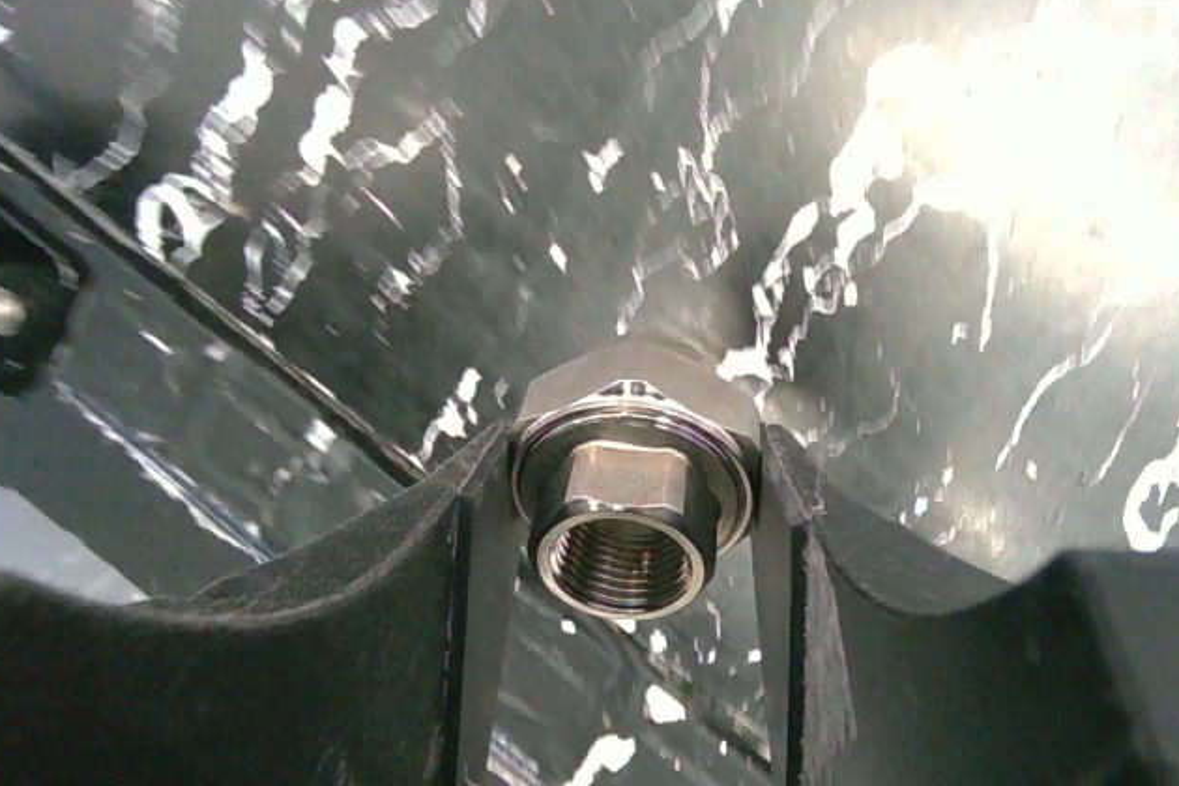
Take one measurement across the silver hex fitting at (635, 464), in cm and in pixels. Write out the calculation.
Physical size: about 4.4 cm
Edge pixels: (635, 339), (635, 618)
Size in the image = 618 - 339 = 279 px
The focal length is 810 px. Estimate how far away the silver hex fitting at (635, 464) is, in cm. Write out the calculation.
Distance = focal length * physical size / size in the image = 810 * 4.4 / 279 = 12.8 cm
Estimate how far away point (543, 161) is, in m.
0.27
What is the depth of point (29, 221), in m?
0.32
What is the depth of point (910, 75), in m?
0.24
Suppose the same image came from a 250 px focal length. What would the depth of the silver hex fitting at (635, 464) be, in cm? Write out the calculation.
Distance = focal length * physical size / size in the image = 250 * 4.4 / 279 = 3.9 cm
